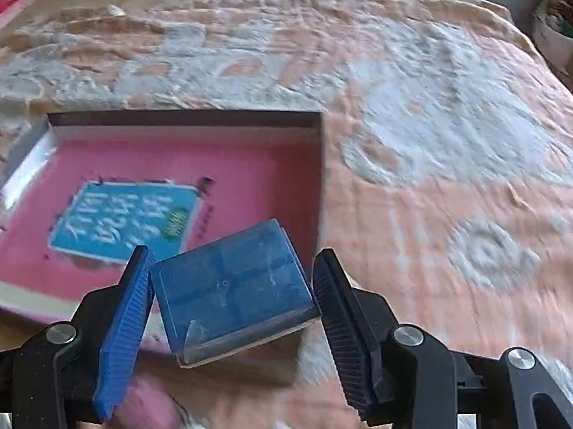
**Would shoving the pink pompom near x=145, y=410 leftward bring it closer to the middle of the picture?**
No.

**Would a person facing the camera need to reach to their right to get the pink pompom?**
Yes.

